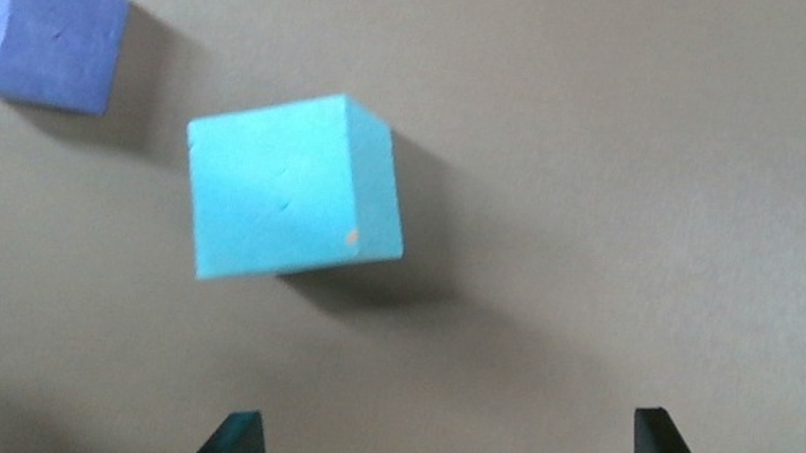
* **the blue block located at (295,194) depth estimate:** 8.7 inches.
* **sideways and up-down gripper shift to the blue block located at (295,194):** Left: 2.3 inches, up: 2.0 inches.
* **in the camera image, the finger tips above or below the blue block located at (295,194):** Below.
